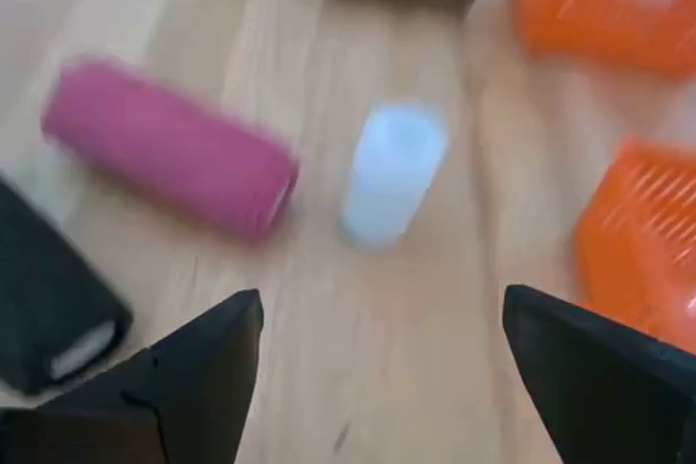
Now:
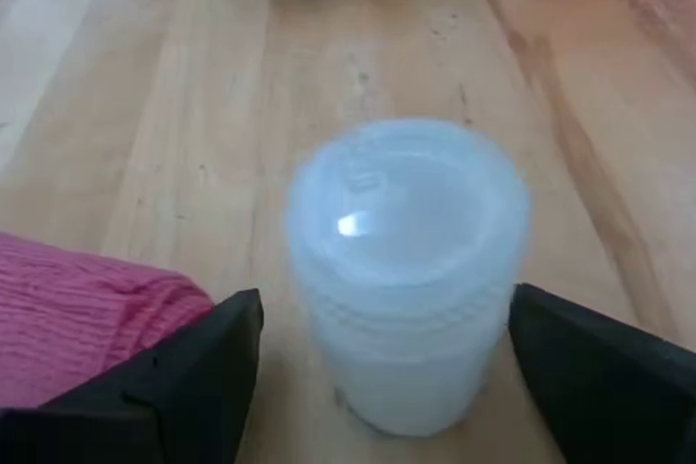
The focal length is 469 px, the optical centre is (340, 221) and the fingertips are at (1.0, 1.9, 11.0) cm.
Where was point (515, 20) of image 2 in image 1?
[470, 70]
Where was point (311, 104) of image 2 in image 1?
[340, 83]
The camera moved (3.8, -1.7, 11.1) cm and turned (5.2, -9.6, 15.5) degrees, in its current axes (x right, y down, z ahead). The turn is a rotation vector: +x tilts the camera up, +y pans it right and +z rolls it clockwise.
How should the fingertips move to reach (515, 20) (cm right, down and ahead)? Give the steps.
In image 1: (470, 70)
Lens distortion: small
Corrected for the turn = (470, 70) rotated by (-5.2, 9.6, -15.5) degrees = (512, 68)
Shift in y = 68 - 20 = 48 px
Pixels from centre = 68 - 221 = -153 px
Depth = (focal length · move down - pixels from centre · move ahead) / shift = (469 · (-1.7) - (-153) · 11.1) / 48 = (-797.3 - (-1698.3)) / 48 = 901 / 48 = 18.8 cm
Right of the camera = (x - centre x) · depth / focal length = (515 - 340) · 18.8 / 469 = 7.0 cm
Down from the camera = (y - centre y) · depth / focal length = (20 - 221) · 18.8 / 469 = -8.1 cm
From the fingertips = (right, down, depth) - fingertips = (7.0, -8.1, 18.8) - (1.0, 1.9, 11.0) = (6.0, -10.0, 7.8) cm
Between the fingers? no
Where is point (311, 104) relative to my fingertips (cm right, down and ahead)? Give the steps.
In image 1: (340, 83)
Lens distortion: small
Corrected for the turn = (340, 83) rotated by (-5.2, 9.6, -15.5) degrees = (387, 121)
Shift in x = 387 - 311 = 76 px
Pixels from centre = 387 - 340 = 47 px
Depth = (focal length · move right - pixels from centre · move ahead) / shift = (469 · 3.8 - 47 · 11.1) / 76 = (1782.2 - 521.7) / 76 = 1260.5 / 76 = 16.6 cm
Right of the camera = (x - centre x) · depth / focal length = (311 - 340) · 16.6 / 469 = -1.0 cm
Down from the camera = (y - centre y) · depth / focal length = (104 - 221) · 16.6 / 469 = -4.1 cm
From the fingertips = (right, down, depth) - fingertips = (-1.0, -4.1, 16.6) - (1.0, 1.9, 11.0) = (-2.0, -6.0, 5.6) cm
Between the fingers? no
